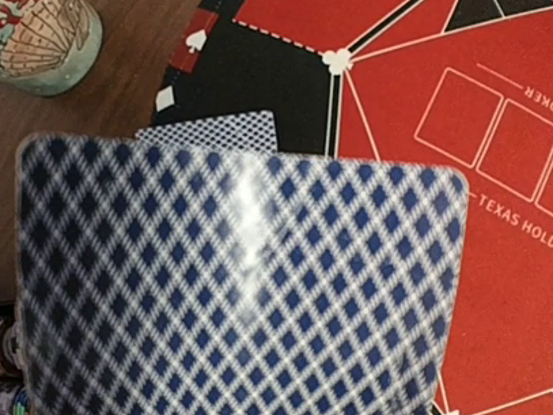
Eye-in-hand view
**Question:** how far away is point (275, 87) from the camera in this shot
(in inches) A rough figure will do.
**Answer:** It's roughly 10 inches from the lens.

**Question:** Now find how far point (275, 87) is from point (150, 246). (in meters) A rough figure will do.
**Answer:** That's roughly 0.21 meters.

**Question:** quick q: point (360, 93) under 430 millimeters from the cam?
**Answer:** yep

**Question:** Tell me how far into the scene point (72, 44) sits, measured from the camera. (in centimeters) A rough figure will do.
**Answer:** About 26 centimeters.

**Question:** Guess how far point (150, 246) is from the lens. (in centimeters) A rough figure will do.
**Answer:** 5 centimeters, roughly.

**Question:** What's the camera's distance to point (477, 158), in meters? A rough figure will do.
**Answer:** It's about 0.23 meters away.

